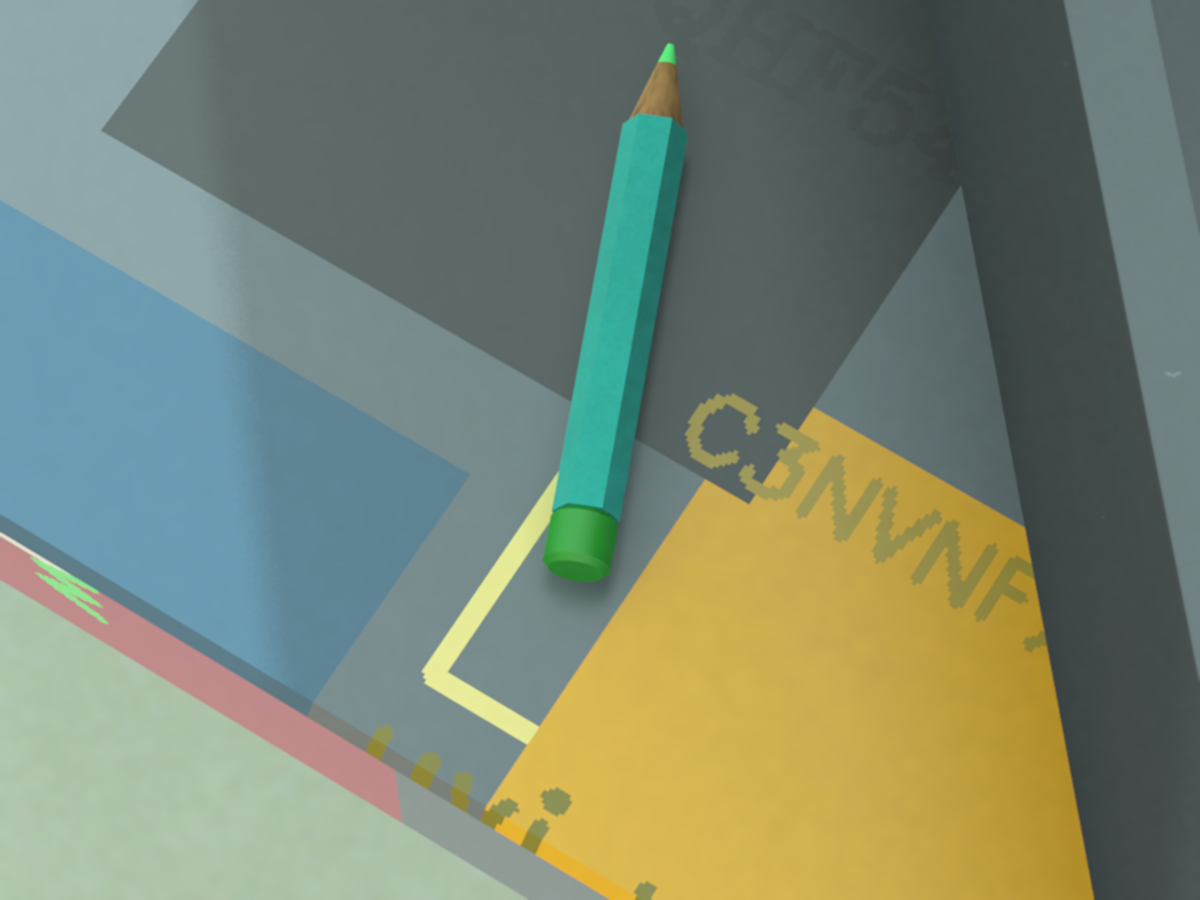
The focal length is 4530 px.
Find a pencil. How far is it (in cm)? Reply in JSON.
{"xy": [618, 333], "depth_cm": 69.9}
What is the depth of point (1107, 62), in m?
0.593
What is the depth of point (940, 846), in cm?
67.7
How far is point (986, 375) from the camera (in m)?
0.707
